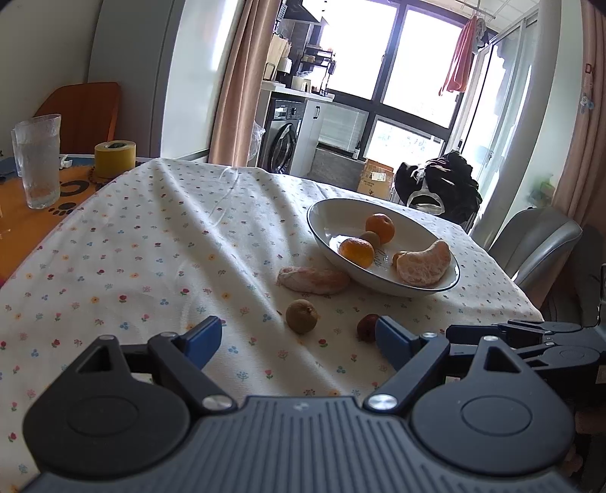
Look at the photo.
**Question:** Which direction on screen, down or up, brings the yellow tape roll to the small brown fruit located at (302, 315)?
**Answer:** down

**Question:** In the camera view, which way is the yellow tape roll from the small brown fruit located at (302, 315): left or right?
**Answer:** left

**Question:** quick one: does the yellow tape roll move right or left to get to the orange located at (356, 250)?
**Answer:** right

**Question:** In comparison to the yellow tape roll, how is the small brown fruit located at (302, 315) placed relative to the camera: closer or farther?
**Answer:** closer

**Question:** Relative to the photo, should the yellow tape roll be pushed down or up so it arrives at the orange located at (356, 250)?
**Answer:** down

